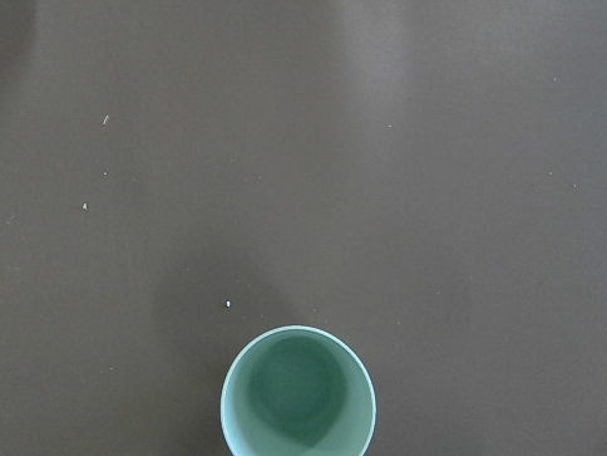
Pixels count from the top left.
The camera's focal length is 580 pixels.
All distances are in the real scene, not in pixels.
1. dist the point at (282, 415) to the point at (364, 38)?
25.3 cm
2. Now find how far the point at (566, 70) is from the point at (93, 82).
32.0 cm
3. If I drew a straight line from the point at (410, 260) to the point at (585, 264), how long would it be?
11.2 cm
